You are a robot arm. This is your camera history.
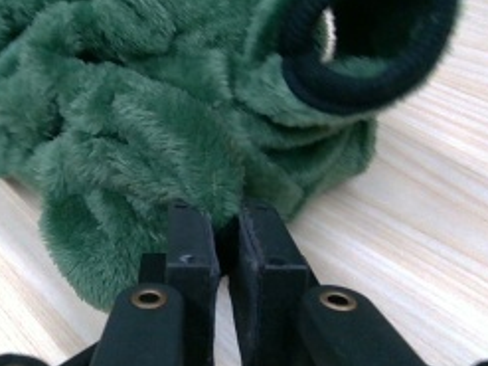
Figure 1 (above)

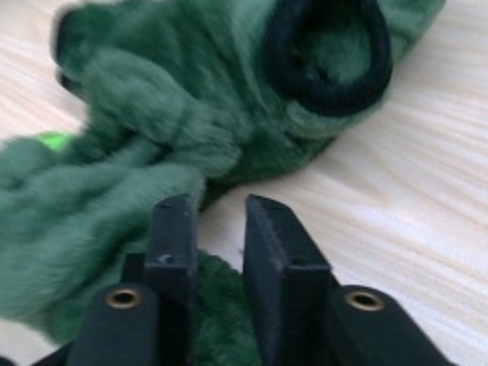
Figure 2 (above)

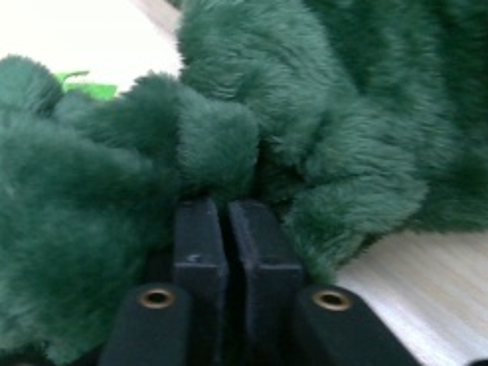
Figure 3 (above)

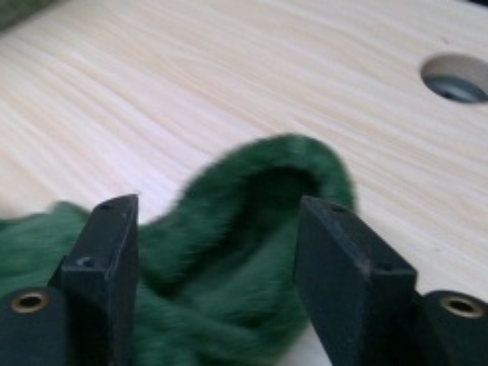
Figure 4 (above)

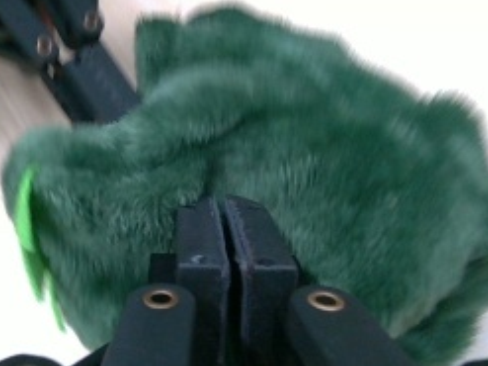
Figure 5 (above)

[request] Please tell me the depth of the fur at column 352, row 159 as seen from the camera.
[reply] It's 12.4 cm away.
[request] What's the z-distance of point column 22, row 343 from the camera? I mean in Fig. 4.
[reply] Point column 22, row 343 sits about 5.5 cm away.
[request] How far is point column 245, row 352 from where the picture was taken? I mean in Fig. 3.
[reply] That's 7.9 cm.
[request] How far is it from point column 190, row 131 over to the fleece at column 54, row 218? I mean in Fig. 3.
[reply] It's about 3.2 cm.
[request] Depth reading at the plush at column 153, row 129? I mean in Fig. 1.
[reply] 9.7 cm from the camera.
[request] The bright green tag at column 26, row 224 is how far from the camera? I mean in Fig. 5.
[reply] Somewhere near 8.6 cm.
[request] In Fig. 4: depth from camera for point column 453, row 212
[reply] Maybe 23.5 cm.
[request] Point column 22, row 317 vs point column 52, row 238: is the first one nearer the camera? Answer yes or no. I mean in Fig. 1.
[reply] no
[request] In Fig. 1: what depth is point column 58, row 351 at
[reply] About 13.7 cm from the camera.
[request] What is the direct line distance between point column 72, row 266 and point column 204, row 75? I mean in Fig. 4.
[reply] I get 24.0 cm.
